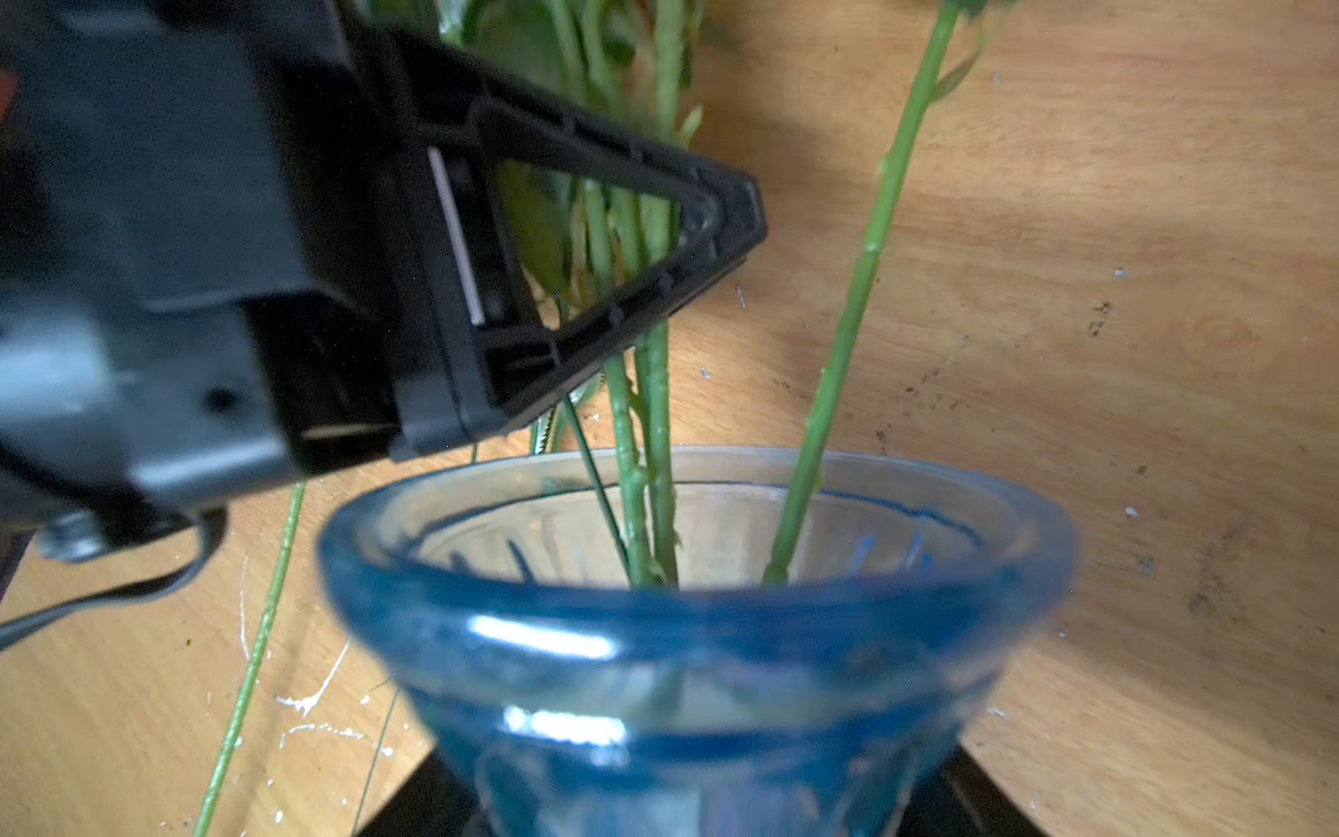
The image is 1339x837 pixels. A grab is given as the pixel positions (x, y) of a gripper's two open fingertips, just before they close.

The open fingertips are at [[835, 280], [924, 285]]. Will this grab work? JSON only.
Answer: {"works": false, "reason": "slips"}

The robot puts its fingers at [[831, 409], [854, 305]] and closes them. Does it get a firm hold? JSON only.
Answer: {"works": false, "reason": "slips"}

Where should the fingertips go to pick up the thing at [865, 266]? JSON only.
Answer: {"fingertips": [[803, 333], [891, 340]]}

